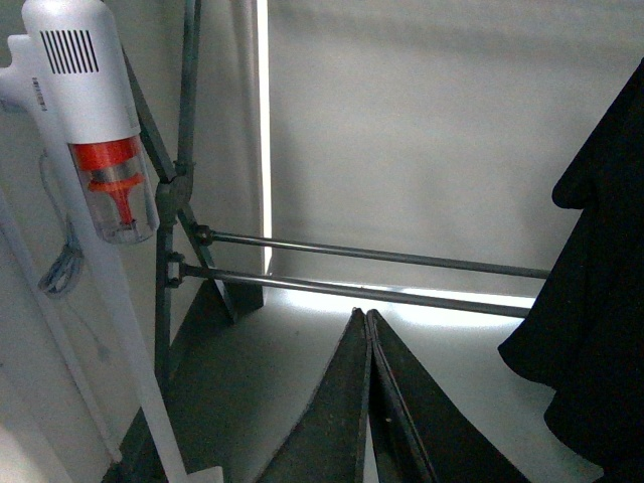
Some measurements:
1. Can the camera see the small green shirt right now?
No.
